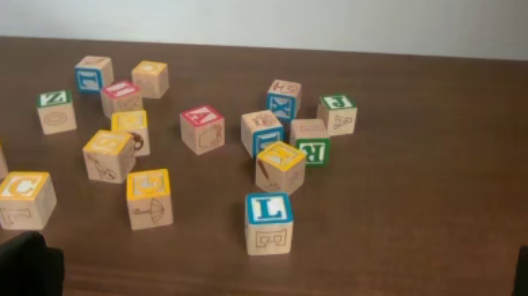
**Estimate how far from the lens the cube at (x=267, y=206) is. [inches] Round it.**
About 12 in.

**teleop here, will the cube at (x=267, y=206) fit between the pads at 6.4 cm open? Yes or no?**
Yes

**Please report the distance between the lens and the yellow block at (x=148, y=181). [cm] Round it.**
Looks like 33 cm.

